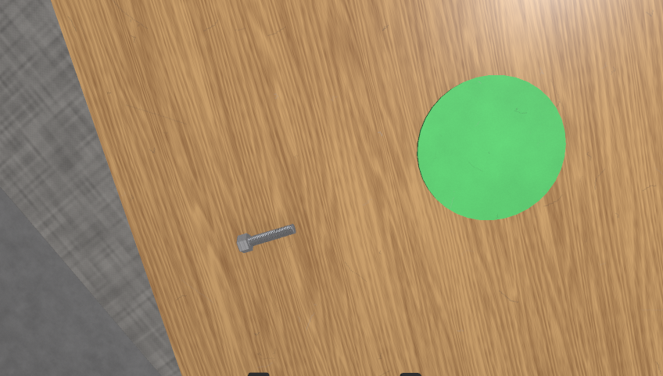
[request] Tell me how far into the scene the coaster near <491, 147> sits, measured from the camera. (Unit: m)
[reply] approximately 0.27 m
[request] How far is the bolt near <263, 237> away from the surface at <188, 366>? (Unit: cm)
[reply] approximately 13 cm
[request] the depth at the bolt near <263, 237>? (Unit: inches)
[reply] approximately 11 in
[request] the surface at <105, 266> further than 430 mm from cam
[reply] no
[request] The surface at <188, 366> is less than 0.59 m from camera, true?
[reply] yes
